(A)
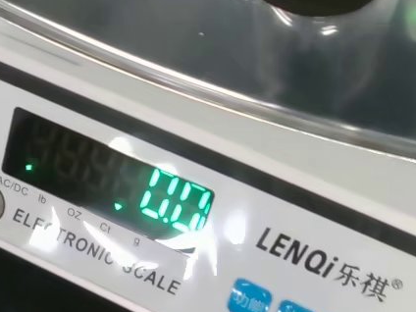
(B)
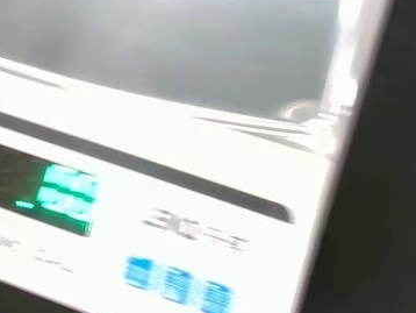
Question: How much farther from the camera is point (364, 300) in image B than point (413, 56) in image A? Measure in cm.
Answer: 11.6 cm

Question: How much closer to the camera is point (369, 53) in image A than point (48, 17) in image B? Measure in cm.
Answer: 10.9 cm

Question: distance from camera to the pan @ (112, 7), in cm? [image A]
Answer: around 20.1 cm

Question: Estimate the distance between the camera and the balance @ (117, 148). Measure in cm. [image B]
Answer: around 27.9 cm

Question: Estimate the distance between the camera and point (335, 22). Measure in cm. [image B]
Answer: around 27.5 cm

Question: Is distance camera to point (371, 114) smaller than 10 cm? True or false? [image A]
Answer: false

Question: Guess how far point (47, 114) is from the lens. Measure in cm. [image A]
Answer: around 21.0 cm

